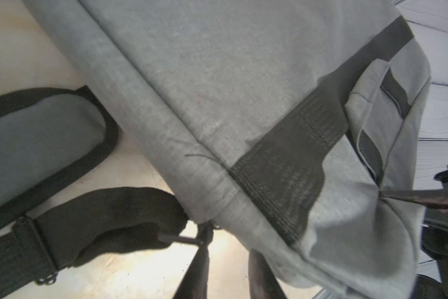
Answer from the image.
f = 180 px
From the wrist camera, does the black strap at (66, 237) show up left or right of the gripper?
Left.
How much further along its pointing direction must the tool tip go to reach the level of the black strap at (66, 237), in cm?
2.0 cm.
